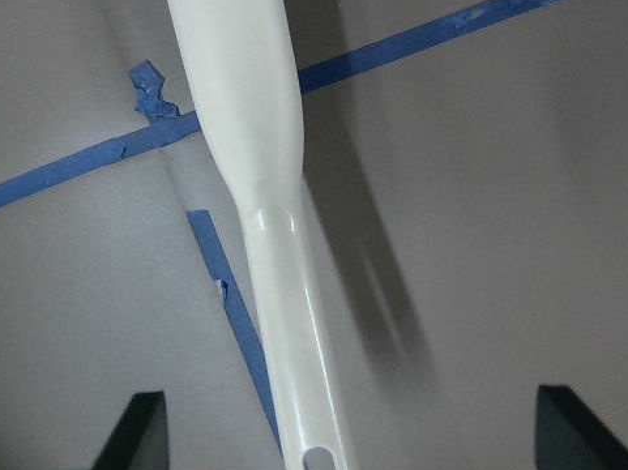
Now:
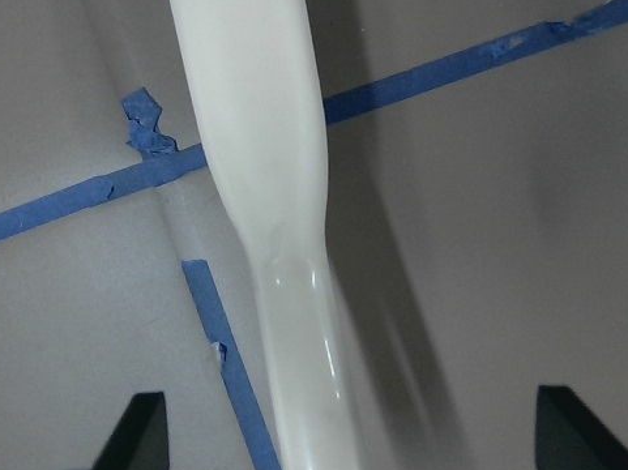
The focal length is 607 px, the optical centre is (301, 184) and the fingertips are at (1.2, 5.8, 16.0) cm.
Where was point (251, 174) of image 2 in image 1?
[238, 139]
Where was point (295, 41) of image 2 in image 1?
[273, 25]
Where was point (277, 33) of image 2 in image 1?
[257, 19]
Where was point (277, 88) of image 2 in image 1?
[258, 66]
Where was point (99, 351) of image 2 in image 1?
[120, 288]
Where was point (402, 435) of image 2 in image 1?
[379, 356]
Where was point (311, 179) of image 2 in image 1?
[289, 143]
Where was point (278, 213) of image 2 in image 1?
[262, 172]
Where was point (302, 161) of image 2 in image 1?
[280, 127]
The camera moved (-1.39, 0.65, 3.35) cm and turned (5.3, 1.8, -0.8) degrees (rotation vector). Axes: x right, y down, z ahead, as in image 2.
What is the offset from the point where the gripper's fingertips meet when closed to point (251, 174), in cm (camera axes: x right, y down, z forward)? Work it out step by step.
Match in image 1: (238, 139)
Lens distortion: small
Without the rotation = (238, 139) rotated by (-5.3, -1.8, 0.8) degrees = (219, 194)
Parallax in x = 219 - 251 = -32 px
Pixels from centre = 219 - 301 = -82 px
Depth = (focal length · move right - pixels from centre · move ahead) / parallax = (607 · (-1.39) - (-82) · 3.35) / (-32) = (-843.73 - (-274.7)) / (-32) = -569.03 / (-32) = 17.8 cm
Right of the camera = (x - centre x) · depth / focal length = (251 - 301) · 17.8 / 607 = -1.5 cm
Down from the camera = (y - centre y) · depth / focal length = (174 - 184) · 17.8 / 607 = -0.3 cm
Offset = (right, down, depth) - fingertips = (-1.5, -0.3, 17.8) - (1.2, 5.8, 16.0) = (-2.7, -6.1, 1.8) cm
Between the fingers? no
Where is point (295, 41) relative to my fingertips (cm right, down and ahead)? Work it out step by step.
Match in image 1: (273, 25)
Lens distortion: small
Without the rotation = (273, 25) rotated by (-5.3, -1.8, 0.8) degrees = (256, 83)
Parallax in y = 83 - 41 = 42 px
Pixels from centre = 83 - 184 = -101 px
Depth = (focal length · move down - pixels from centre · move ahead) / parallax = (607 · 0.65 - (-101) · 3.35) / 42 = (394.55 - (-338.35)) / 42 = 732.9 / 42 = 17.4 cm
Right of the camera = (x - centre x) · depth / focal length = (295 - 301) · 17.4 / 607 = -0.2 cm
Down from the camera = (y - centre y) · depth / focal length = (41 - 184) · 17.4 / 607 = -4.1 cm
Offset = (right, down, depth) - fingertips = (-0.2, -4.1, 17.4) - (1.2, 5.8, 16.0) = (-1.4, -9.9, 1.4) cm
Between the fingers? no
